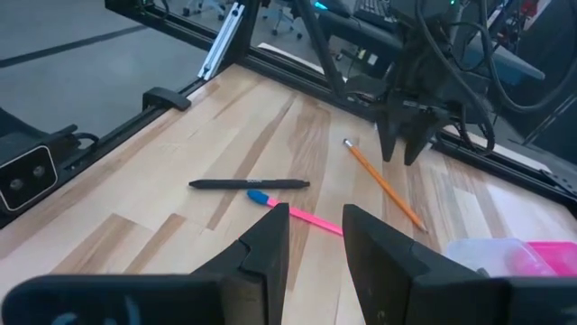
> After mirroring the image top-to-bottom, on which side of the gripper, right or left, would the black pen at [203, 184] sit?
left
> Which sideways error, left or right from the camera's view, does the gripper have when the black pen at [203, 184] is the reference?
right
